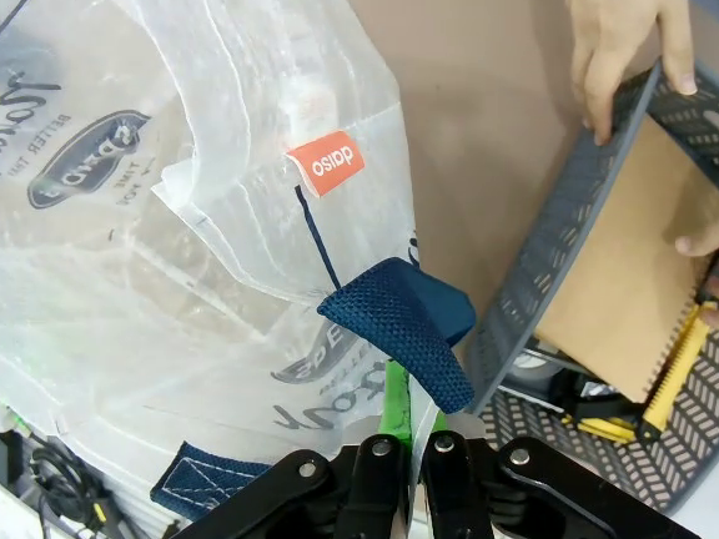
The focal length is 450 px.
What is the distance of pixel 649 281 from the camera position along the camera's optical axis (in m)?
0.35

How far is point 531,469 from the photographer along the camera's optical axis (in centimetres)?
8.8

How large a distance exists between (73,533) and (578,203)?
2.830ft

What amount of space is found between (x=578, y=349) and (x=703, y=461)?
0.497ft

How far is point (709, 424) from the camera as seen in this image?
0.912ft

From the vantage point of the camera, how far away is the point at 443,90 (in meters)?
0.35

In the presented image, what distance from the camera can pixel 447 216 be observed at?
375 mm

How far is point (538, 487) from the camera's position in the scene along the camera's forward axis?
8.4 centimetres

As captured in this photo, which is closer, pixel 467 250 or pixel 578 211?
pixel 578 211

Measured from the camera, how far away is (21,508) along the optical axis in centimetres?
56.1

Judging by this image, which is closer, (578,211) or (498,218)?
(578,211)

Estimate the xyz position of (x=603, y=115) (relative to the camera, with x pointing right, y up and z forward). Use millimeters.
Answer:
(155, 100, 249)

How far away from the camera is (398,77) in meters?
0.35

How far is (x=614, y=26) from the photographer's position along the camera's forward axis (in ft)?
0.68

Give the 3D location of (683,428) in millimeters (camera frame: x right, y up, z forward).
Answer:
(286, -138, 309)

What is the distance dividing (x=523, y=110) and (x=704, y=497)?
0.55 meters

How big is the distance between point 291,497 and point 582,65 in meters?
0.29

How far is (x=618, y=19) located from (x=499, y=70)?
5.67 inches

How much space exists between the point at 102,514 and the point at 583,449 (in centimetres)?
67.6

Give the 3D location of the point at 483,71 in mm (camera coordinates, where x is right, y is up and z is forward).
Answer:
(102, 165, 343)
